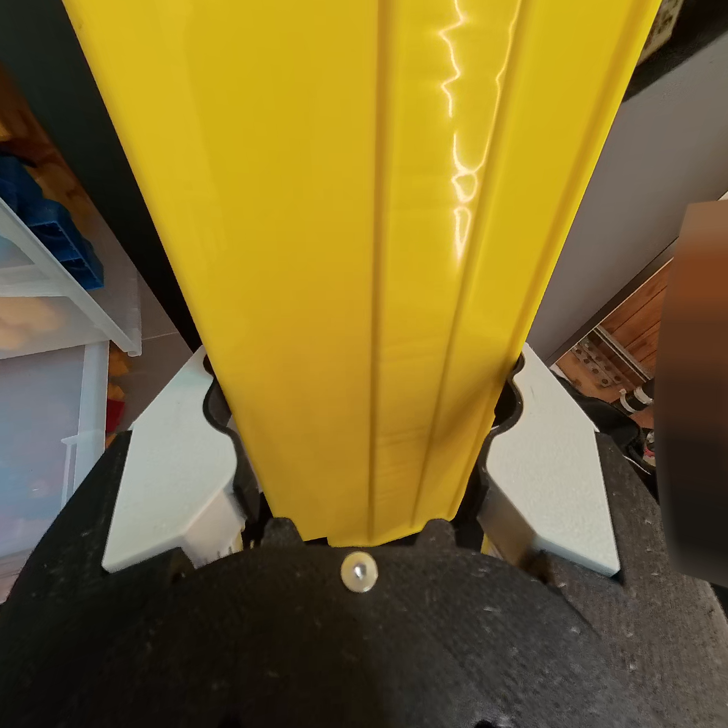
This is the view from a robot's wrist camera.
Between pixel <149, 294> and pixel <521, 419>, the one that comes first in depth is pixel <521, 419>.
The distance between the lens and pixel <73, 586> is 2.0 inches.
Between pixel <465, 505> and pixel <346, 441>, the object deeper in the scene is pixel <465, 505>.
